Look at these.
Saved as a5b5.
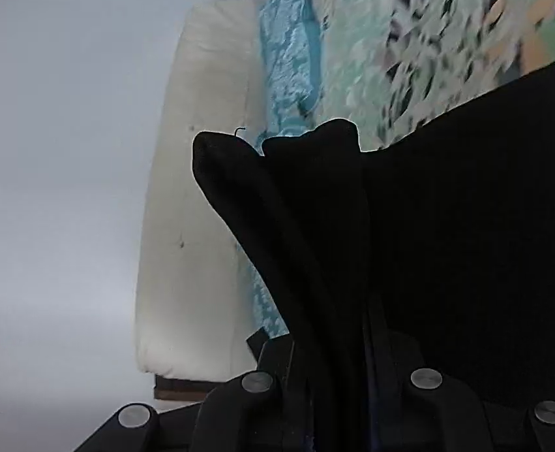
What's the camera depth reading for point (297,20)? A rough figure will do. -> around 4 feet
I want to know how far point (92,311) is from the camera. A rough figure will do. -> around 5 feet
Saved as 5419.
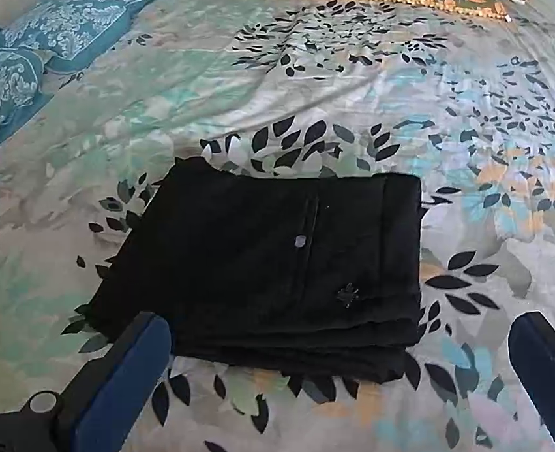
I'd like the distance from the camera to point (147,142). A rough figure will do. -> around 2 feet
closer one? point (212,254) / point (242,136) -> point (212,254)
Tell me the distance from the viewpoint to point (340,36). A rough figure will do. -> around 3 feet
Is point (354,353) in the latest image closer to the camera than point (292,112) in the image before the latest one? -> yes
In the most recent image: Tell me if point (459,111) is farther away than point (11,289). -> yes
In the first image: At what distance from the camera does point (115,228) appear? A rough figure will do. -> around 5 feet
